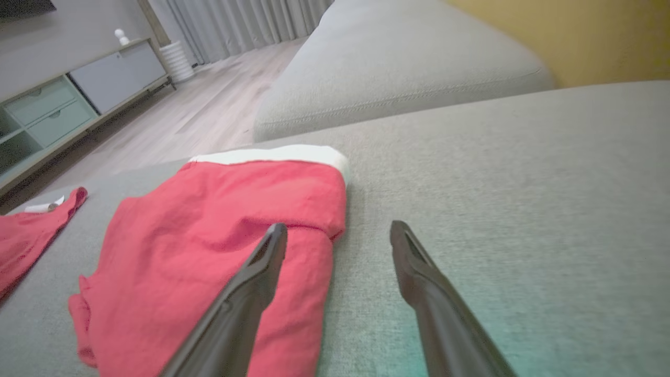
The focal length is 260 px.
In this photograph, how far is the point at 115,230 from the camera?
0.171m

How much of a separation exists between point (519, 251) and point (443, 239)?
0.127 feet

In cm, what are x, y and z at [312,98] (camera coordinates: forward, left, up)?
(48.0, 4.3, 20.8)

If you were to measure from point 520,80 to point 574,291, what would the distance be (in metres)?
0.422

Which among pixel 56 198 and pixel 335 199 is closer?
pixel 335 199

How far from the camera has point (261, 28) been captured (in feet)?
9.912

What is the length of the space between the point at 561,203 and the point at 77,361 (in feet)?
1.020

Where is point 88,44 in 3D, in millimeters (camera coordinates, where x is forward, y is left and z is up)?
(2038, 2074, 1390)

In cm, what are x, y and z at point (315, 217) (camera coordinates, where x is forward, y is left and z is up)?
(15.0, 1.2, -0.4)

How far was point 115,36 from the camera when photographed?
2.272 meters

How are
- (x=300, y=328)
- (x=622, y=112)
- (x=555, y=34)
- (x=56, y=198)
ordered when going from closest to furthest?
(x=300, y=328) → (x=622, y=112) → (x=56, y=198) → (x=555, y=34)

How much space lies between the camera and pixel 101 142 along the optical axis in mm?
1882

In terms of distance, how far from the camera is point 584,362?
98 mm

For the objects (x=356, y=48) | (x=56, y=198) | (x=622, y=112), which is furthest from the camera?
(x=356, y=48)

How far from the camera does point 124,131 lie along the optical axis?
1.937 metres

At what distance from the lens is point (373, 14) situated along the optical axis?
33.52 inches

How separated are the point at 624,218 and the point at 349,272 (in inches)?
6.19

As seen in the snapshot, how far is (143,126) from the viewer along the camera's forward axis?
1.902 m

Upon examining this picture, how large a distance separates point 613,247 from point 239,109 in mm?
1801

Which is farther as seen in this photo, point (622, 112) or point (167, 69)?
point (167, 69)

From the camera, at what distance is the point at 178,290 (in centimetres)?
13.2

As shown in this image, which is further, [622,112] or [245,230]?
[622,112]

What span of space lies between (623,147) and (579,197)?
7.5 cm
